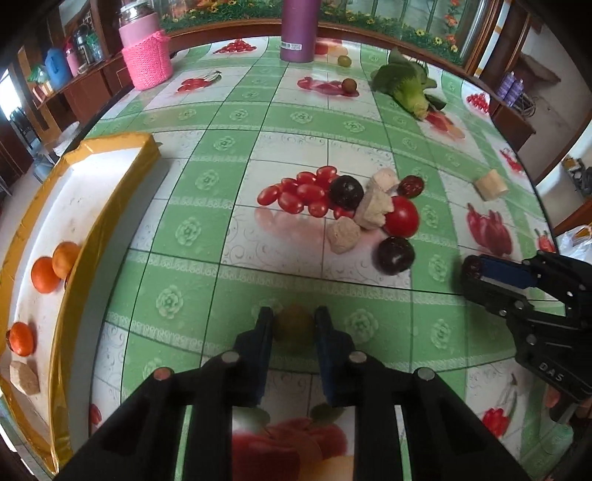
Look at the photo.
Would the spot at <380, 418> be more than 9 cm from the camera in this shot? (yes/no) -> no
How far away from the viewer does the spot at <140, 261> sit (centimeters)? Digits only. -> 14.2
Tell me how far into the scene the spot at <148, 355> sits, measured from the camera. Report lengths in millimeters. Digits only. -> 116
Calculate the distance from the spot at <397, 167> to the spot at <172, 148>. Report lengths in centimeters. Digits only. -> 22.4
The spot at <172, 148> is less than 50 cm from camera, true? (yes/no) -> yes
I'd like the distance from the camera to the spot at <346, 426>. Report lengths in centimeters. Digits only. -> 10.8
